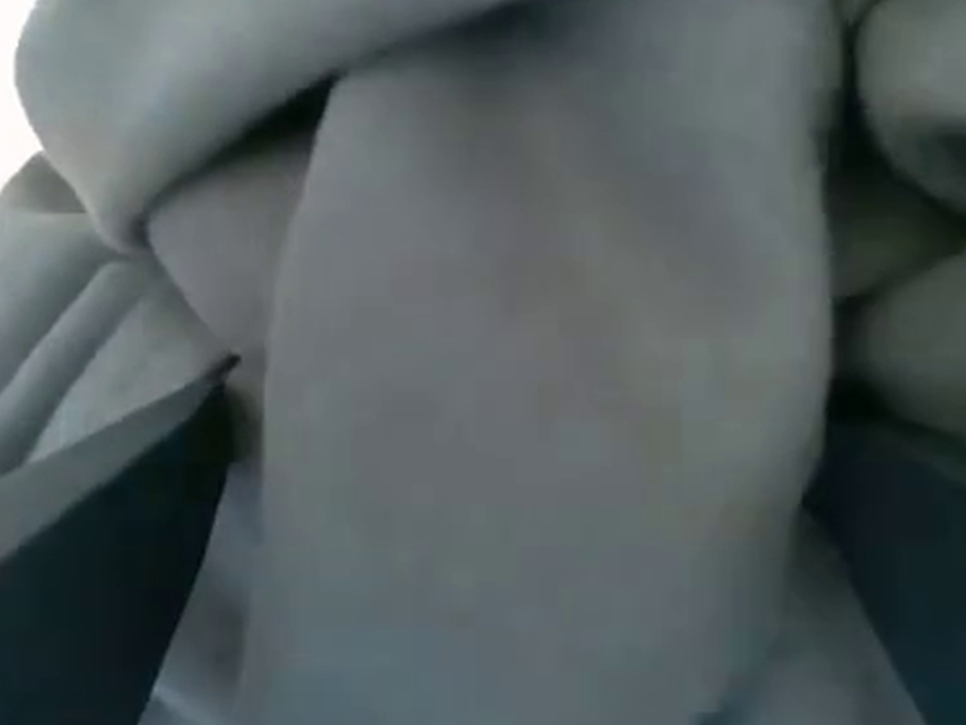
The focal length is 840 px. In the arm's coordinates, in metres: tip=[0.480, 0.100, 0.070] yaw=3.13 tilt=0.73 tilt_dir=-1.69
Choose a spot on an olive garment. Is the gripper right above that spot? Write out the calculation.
Olive garment: at (564, 383)
Where the gripper would land: (513, 448)
Gap right in the picture ≈ -0.001 m
Gap up in the picture ≈ 0.000 m
Picture right, in the arm's axes = (cos(yaw), sin(yaw)) = (cos(3.13), sin(3.13)) = (-1.000, 0.012)
Picture up, in the arm's axes = (-sin(yaw), cos(yaw)) = (-0.012, -1.000)
Move = gap right · picture right + gap up · picture up = -0.001 · (-1.000, 0.012) + 0.000 · (-0.012, -1.000) = (0.001, 0.000) m
Goal = tip + move = (0.480, 0.100) + (0.001, 0.000) = (0.481, 0.100) m
Length of the move = √(0.001² + 0.000²) = 0.001 m
Lined up (within 0.02 m)? 0.001 < 0.02, so yes
